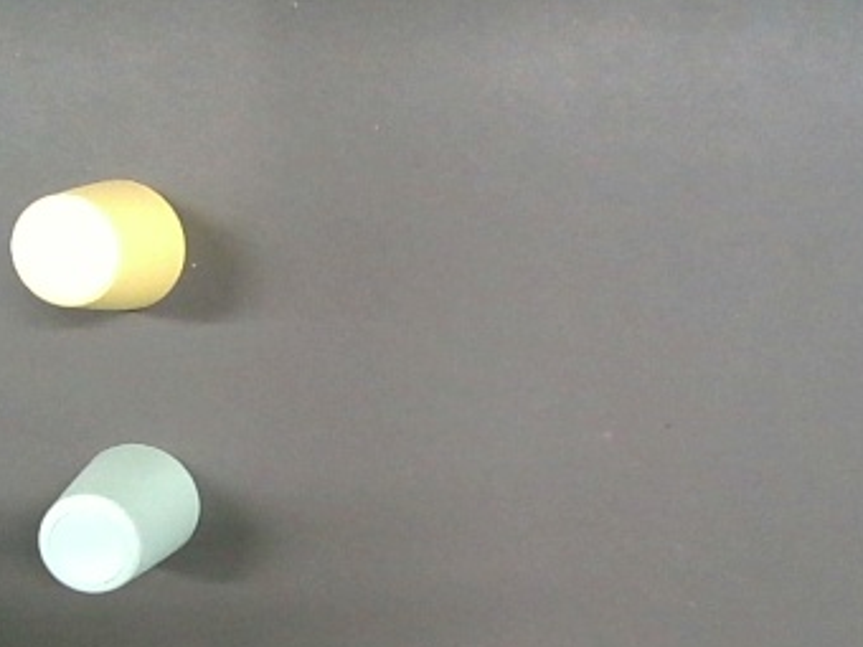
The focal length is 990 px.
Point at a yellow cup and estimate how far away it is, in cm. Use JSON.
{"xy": [95, 247], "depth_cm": 49.7}
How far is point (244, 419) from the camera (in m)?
0.601
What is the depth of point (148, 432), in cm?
60.3
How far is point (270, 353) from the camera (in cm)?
59.1
